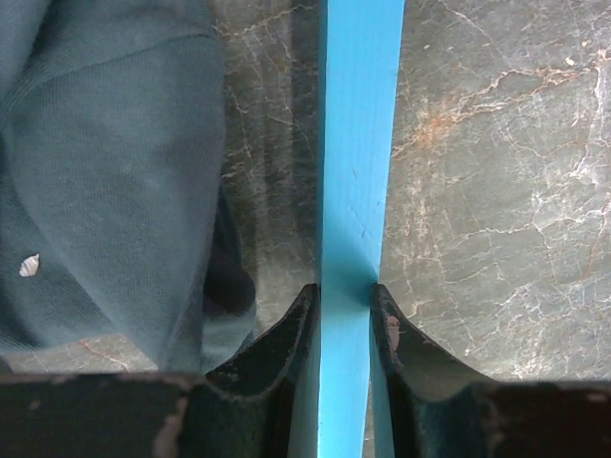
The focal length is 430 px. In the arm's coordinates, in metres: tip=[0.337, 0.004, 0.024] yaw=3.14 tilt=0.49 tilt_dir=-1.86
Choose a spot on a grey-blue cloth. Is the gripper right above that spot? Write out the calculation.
Grey-blue cloth: at (72, 102)
Spot straight below the gripper: (345, 294)
Gap right in the image ≈ -0.069 m
Gap up in the image ≈ 0.066 m
Image right, in the arm's axes = (cos(yaw), sin(yaw)) = (cos(3.14), sin(3.14)) = (-1.000, 0.002)
Image up, in the arm's axes = (-sin(yaw), cos(yaw)) = (-0.002, -1.000)
Move = gap right · image right + gap up · image up = -0.069 · (-1.000, 0.002) + 0.066 · (-0.002, -1.000) = (0.069, -0.066) m
New position = tip + move = (0.337, 0.004) + (0.069, -0.066) = (0.406, -0.062) m
Length of the move = √(0.069² + (-0.066)²) = 0.095 m
Lined up (within 0.02 m)? 0.095 ≥ 0.02, so no
